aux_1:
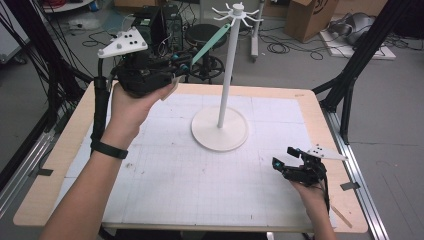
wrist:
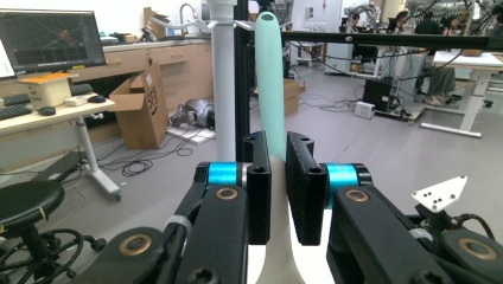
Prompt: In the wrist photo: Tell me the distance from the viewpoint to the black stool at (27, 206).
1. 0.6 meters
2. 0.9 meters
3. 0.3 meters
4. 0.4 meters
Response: 2

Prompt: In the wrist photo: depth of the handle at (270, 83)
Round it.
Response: 0.1 meters.

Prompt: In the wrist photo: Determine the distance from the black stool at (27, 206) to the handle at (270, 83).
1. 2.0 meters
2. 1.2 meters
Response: 2

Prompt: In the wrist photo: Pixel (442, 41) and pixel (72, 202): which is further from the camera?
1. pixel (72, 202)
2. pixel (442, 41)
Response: 1

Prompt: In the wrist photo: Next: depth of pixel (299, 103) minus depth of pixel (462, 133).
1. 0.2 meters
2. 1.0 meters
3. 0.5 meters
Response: 2

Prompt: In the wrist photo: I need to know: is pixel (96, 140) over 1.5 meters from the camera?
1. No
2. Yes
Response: 2

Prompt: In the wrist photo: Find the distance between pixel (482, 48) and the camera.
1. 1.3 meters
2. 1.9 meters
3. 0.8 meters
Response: 3

